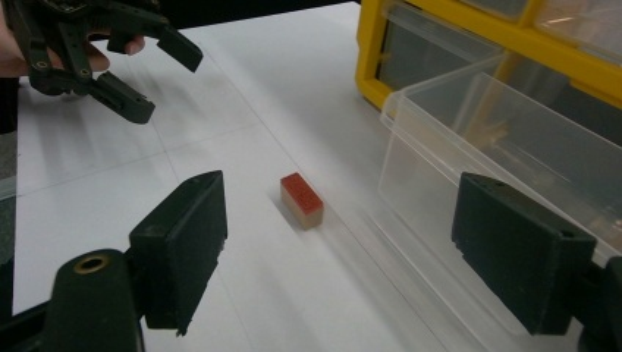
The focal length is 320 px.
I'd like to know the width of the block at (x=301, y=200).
My estimate is 21 millimeters.
